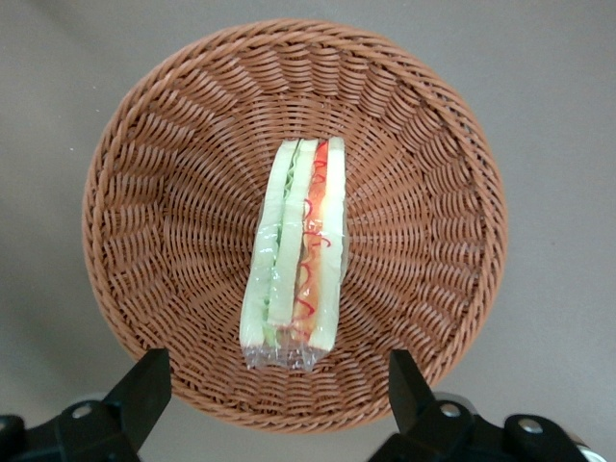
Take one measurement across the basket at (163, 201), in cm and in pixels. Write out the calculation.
True span ≈ 28.7 cm
Opposite edges: (137, 85), (454, 365)
Span in pixels = √((454 − 137)² + (365 − 85)²) = 423 px
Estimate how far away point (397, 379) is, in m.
0.133
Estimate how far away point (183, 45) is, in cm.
28.3
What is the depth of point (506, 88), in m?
0.284
